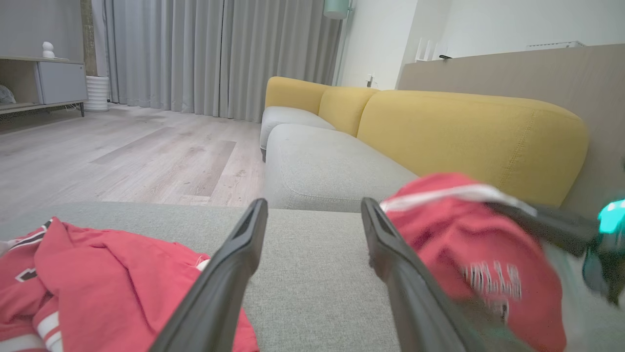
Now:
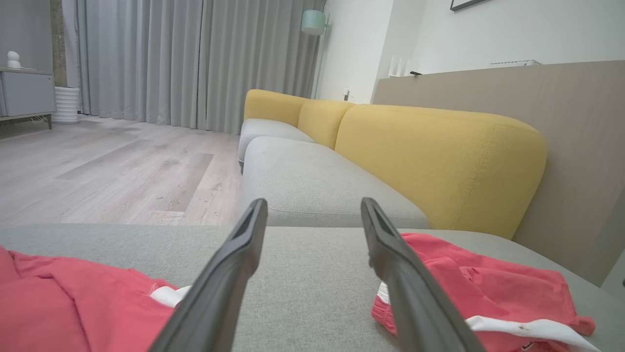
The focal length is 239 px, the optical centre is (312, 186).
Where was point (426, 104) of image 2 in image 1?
[456, 89]
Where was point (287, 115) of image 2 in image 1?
[308, 102]
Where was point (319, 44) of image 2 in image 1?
[342, 29]
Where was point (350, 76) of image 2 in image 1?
[374, 61]
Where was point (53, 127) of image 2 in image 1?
[85, 115]
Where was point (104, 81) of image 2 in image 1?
[131, 70]
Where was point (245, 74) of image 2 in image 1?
[267, 61]
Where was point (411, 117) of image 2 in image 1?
[441, 103]
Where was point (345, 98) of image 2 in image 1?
[369, 84]
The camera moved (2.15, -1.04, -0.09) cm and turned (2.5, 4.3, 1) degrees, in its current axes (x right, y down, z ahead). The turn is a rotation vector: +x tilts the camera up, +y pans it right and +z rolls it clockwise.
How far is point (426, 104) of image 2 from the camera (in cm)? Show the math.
Match in image 1: (456, 89)
Lens distortion: small
Without the rotation = (456, 89) rotated by (-2.5, -4.3, -1) degrees = (429, 102)
Shift in x = 429 - 426 = 3 px, too small to triangulate
Depth by eye ≈ 131.8 cm
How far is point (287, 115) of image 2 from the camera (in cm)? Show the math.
Match in image 1: (308, 102)
Lens distortion: small
Without the rotation = (308, 102) rotated by (-2.5, -4.3, -1) degrees = (289, 113)
Shift in x = 289 - 287 = 2 px, too small to triangulate
Depth by eye ≈ 270.2 cm
